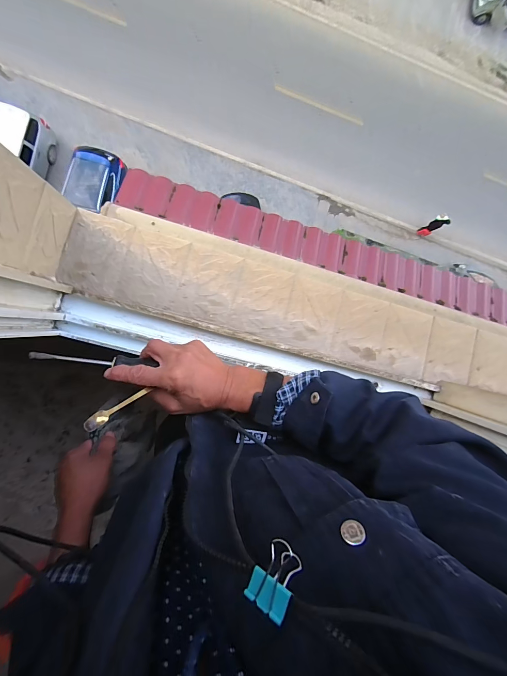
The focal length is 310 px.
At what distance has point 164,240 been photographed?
0.535 metres

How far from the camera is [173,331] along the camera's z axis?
52.3cm

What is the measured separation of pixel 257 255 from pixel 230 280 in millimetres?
87

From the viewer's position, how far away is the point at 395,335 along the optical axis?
1.935ft

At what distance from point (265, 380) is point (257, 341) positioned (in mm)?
138

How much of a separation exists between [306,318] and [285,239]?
0.829 meters

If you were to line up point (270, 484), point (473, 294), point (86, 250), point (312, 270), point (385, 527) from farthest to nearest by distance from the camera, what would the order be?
point (473, 294)
point (312, 270)
point (86, 250)
point (270, 484)
point (385, 527)

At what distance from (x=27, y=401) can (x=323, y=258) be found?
4.184 feet

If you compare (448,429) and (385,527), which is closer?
(385,527)

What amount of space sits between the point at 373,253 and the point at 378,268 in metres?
0.073

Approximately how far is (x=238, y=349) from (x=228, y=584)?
0.370m

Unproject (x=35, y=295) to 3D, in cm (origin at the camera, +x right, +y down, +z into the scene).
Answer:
(-30.4, -6.0, 42.4)

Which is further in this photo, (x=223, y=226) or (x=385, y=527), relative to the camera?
(x=223, y=226)

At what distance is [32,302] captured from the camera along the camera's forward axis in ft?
1.390

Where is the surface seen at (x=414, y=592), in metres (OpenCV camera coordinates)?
(0.087, 0.136, 0.168)

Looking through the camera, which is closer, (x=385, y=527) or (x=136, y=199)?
(x=385, y=527)

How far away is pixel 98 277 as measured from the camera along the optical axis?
1.693 ft

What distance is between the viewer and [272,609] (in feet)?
0.578

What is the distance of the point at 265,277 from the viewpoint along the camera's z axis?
0.551m

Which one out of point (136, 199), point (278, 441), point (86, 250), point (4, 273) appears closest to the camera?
point (4, 273)

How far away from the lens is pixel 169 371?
1.172ft

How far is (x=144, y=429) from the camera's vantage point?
0.715 m

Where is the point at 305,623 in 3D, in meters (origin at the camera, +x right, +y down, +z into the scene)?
(0.028, 0.151, 0.167)
